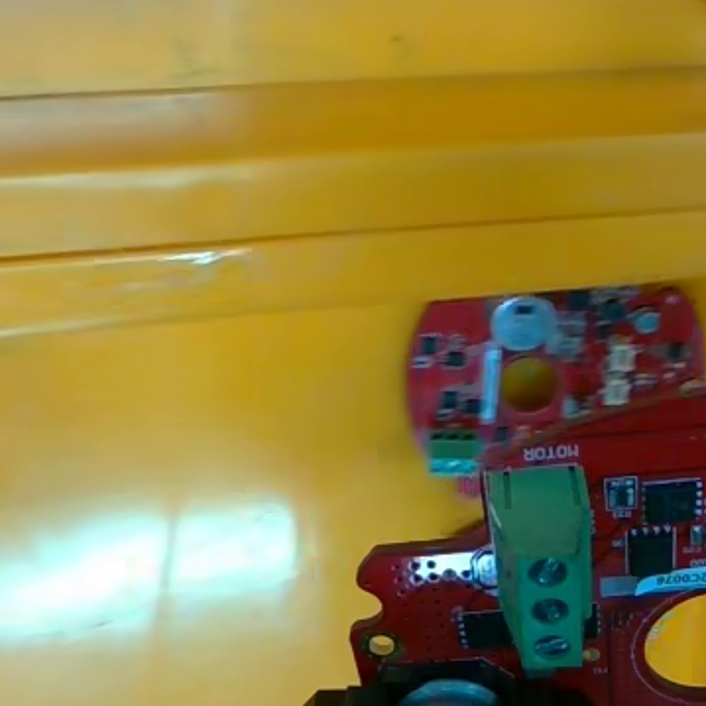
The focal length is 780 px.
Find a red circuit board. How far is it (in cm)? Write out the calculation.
Position in the image: (457, 364)
Endpoints: (408, 381), (703, 355)
Span in the image = sqrt((703 - 408)**2 + (381 - 355)**2) = 296 px
Physical span ~ 9.0 cm
Distance from the camera = focal length * physical span / span in the image = 780 * 9.0 / 296 = 23.7 cm
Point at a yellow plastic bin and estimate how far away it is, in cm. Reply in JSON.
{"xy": [217, 242], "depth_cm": 14.3}
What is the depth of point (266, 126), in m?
0.16
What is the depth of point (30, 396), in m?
0.22
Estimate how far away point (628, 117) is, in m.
0.16
